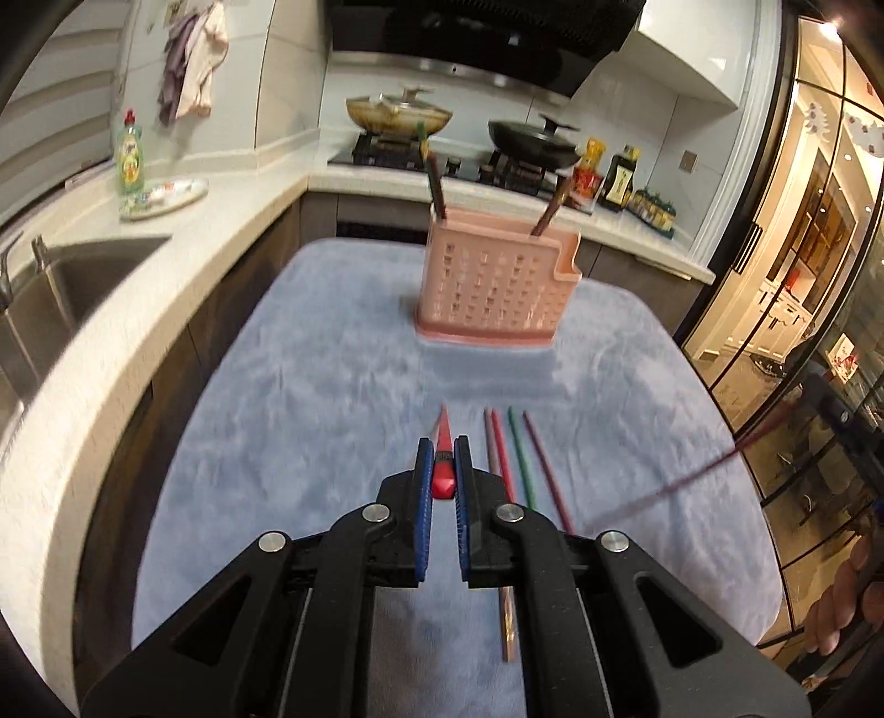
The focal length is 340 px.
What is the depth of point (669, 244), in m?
0.99
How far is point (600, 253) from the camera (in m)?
0.87
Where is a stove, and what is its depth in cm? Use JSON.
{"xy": [375, 156], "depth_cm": 82.2}
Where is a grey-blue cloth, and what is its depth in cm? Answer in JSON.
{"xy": [320, 402], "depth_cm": 31.0}
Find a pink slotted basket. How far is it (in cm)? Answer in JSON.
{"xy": [498, 285], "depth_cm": 36.6}
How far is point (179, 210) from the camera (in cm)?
43.0
